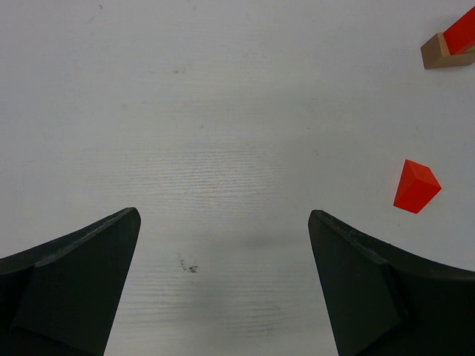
how long the wedge is? I need it in cm. Leave out the unit.
4.5
Depth of the wedge from the viewer? I need it in cm. Leave out the unit.
25.7
